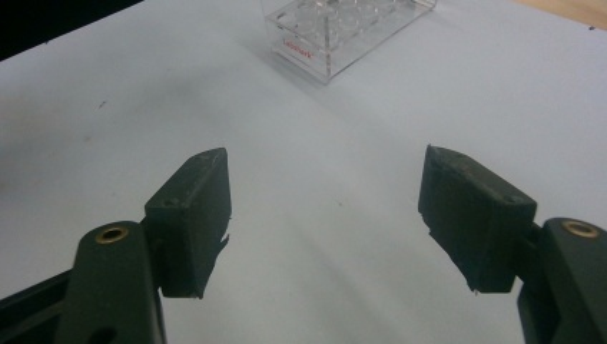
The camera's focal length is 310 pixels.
### distance from camera to the spot at pixel (433,53)? Give it in cm.
27.4 centimeters

### How much distance lies between the spot at pixel (73,108) and the spot at pixel (19,142), point to point? Give it in cm.
5.0 centimeters

### Tell me which of the spot at pixel (43,235) and the spot at pixel (19,142) sits nearer to the lens.
the spot at pixel (43,235)

